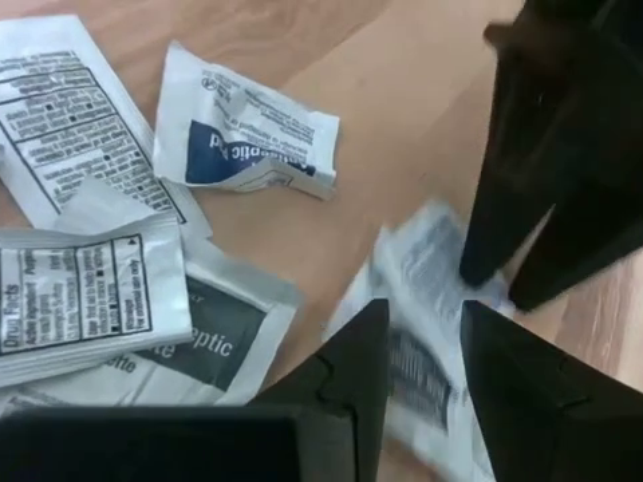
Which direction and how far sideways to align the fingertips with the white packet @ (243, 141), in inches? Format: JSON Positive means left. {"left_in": 1.8}
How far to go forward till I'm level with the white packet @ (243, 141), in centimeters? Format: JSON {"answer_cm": 1.6}
